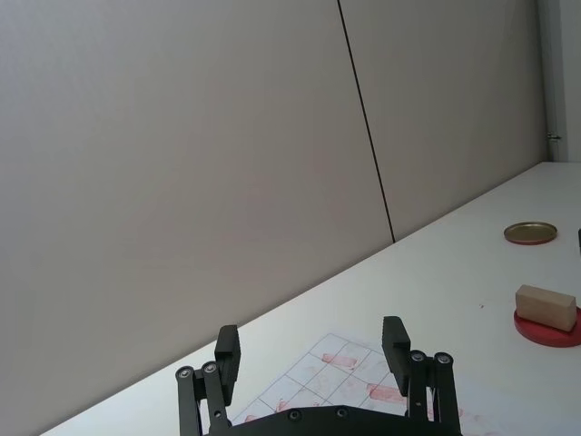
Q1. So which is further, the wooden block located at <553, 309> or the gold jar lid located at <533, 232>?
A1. the gold jar lid

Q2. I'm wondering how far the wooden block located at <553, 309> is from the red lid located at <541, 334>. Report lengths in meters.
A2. roughly 0.028 meters

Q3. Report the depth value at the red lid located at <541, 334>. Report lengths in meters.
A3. roughly 0.333 meters

